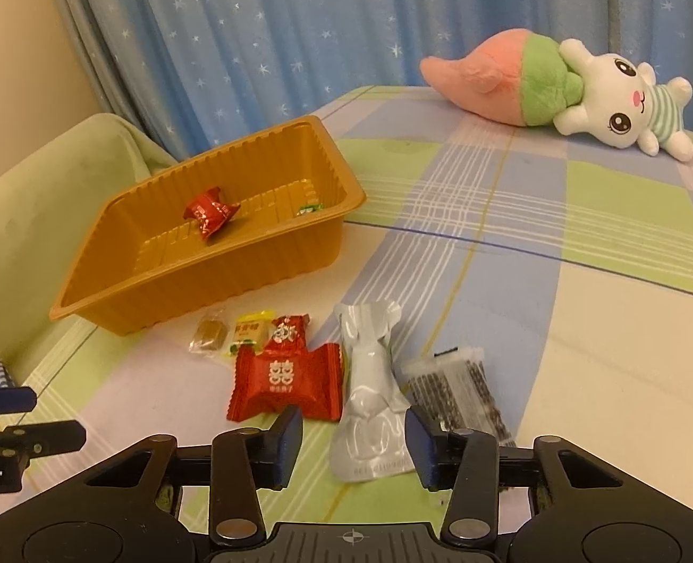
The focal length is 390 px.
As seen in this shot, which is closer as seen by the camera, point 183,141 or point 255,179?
point 255,179

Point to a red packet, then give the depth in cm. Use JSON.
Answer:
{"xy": [290, 382], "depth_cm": 21.7}

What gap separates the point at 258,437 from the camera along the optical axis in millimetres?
91

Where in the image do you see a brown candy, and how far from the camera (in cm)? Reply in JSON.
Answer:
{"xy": [209, 335], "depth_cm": 28.1}

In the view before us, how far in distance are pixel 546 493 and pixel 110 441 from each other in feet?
0.93

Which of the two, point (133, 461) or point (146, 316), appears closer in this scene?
point (133, 461)

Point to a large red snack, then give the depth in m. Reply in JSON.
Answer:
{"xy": [210, 210], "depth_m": 0.385}

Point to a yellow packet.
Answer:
(247, 338)

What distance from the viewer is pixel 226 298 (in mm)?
319

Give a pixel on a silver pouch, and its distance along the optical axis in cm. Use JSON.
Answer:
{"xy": [370, 403], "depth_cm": 20.2}

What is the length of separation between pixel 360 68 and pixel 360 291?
0.65m

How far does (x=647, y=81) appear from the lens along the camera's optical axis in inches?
13.15

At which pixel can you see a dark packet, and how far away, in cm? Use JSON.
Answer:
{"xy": [460, 393], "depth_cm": 19.2}

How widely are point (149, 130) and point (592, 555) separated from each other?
57.57 inches

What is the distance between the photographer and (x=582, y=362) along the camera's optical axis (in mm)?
208

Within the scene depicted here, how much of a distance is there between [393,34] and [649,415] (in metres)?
0.74

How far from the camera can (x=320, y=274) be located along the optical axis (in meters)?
0.32

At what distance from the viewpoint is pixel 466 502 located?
61mm

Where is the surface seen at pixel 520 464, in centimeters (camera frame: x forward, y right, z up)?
(7.8, 4.0, -4.1)

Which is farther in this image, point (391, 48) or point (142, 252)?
point (391, 48)

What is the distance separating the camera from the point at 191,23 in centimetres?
86.0

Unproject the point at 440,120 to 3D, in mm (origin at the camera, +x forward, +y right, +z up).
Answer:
(510, 128, 224)

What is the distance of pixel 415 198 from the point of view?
37.2 centimetres
